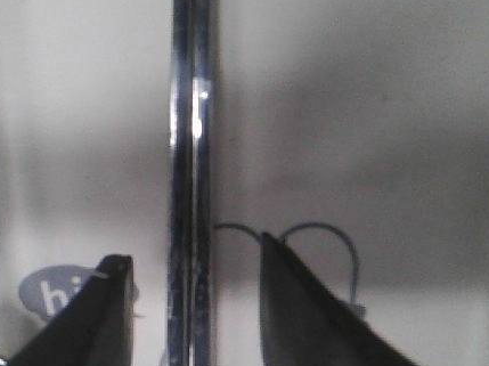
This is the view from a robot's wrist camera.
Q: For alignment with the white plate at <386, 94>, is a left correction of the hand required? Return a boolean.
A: False
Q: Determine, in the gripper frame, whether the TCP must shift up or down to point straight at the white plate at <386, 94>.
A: Up
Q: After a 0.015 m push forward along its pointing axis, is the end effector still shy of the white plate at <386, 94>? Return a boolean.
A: True
